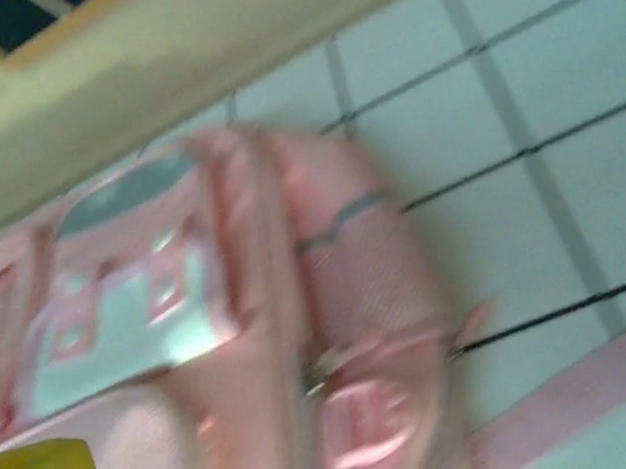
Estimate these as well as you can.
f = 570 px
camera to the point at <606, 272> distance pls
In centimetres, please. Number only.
26.2

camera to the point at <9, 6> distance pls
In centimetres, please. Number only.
47.0

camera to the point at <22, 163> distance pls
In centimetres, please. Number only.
58.2

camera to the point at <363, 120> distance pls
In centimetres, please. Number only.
40.4

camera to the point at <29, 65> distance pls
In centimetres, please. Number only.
50.7

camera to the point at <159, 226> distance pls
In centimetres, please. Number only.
32.5

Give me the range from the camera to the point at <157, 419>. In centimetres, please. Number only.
22.6

